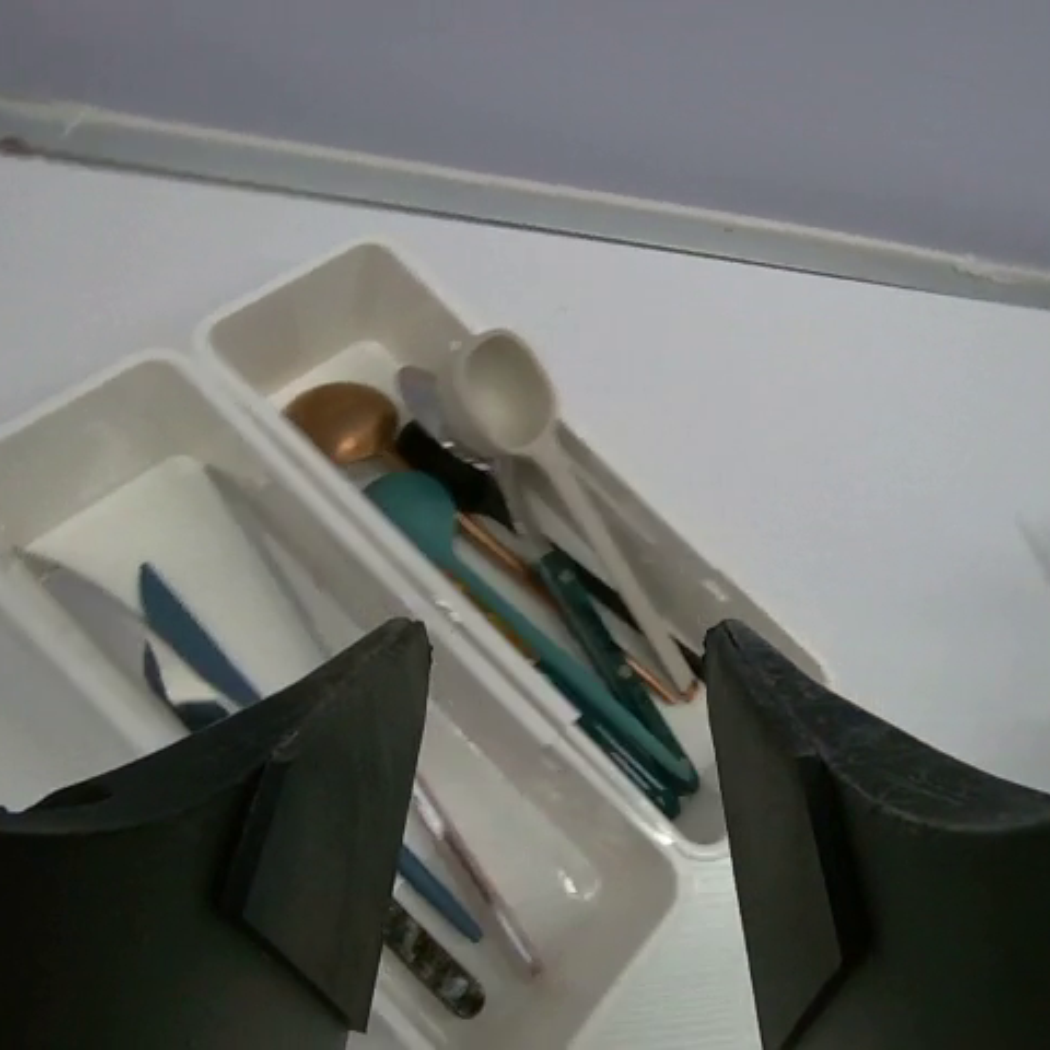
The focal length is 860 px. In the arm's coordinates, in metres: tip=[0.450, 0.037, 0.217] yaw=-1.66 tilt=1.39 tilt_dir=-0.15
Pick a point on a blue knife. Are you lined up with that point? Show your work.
Blue knife: pixel (189, 635)
Spot straight below the gripper: (427, 824)
Offset right in the picture ≈ -0.096 m
Offset up in the picture ≈ 0.064 m
Picture right, in the arm's axes = (cos(yaw), sin(yaw)) = (cos(-1.66), sin(-1.66)) = (-0.089, -0.996)
Picture up, in the arm's axes = (-sin(yaw), cos(yaw)) = (0.996, -0.089)
Move = offset right × picture right + offset up × picture up = -0.096 × (-0.089, -0.996) + 0.064 × (0.996, -0.089) = (0.072, 0.090) m
New position = tip + move = (0.450, 0.037) + (0.072, 0.090) = (0.522, 0.127) m
Length of the move = √(0.072² + 0.090²) = 0.115 m
Lined up (within 0.02 m)? 0.115 ≥ 0.02, so no
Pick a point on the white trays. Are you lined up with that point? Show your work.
White trays: pixel (49, 429)
Spot straight below the gripper: (427, 824)
Offset right in the picture ≈ -0.144 m
Offset up in the picture ≈ 0.112 m
Picture right, in the arm's axes = (cos(yaw), sin(yaw)) = (cos(-1.66), sin(-1.66)) = (-0.089, -0.996)
Picture up, in the arm's axes = (-sin(yaw), cos(yaw)) = (0.996, -0.089)
Move = offset right × picture right + offset up × picture up = -0.144 × (-0.089, -0.996) + 0.112 × (0.996, -0.089) = (0.124, 0.133) m
New position = tip + move = (0.450, 0.037) + (0.124, 0.133) = (0.574, 0.170) m
Length of the move = √(0.124² + 0.133²) = 0.182 m
Lined up (within 0.02 m)? 0.182 ≥ 0.02, so no
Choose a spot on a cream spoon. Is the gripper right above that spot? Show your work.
Cream spoon: pixel (506, 394)
Spot straight below the gripper: (427, 824)
Offset right in the picture ≈ 0.008 m
Offset up in the picture ≈ 0.147 m
Picture right, in the arm's axes = (cos(yaw), sin(yaw)) = (cos(-1.66), sin(-1.66)) = (-0.089, -0.996)
Picture up, in the arm's axes = (-sin(yaw), cos(yaw)) = (0.996, -0.089)
Move = offset right × picture right + offset up × picture up = 0.008 × (-0.089, -0.996) + 0.147 × (0.996, -0.089) = (0.146, -0.021) m
New position = tip + move = (0.450, 0.037) + (0.146, -0.021) = (0.596, 0.016) m
Length of the move = √(0.146² + (-0.021)²) = 0.148 m
Lined up (within 0.02 m)? 0.148 ≥ 0.02, so no
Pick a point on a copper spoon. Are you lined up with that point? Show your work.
Copper spoon: pixel (342, 414)
Spot straight below the gripper: (427, 824)
Offset right in the picture ≈ -0.053 m
Offset up in the picture ≈ 0.162 m
Picture right, in the arm's axes = (cos(yaw), sin(yaw)) = (cos(-1.66), sin(-1.66)) = (-0.089, -0.996)
Picture up, in the arm's axes = (-sin(yaw), cos(yaw)) = (0.996, -0.089)
Move = offset right × picture right + offset up × picture up = -0.053 × (-0.089, -0.996) + 0.162 × (0.996, -0.089) = (0.166, 0.038) m
New position = tip + move = (0.450, 0.037) + (0.166, 0.038) = (0.616, 0.075) m
Length of the move = √(0.166² + 0.038²) = 0.170 m
Lined up (within 0.02 m)? 0.170 ≥ 0.02, so no
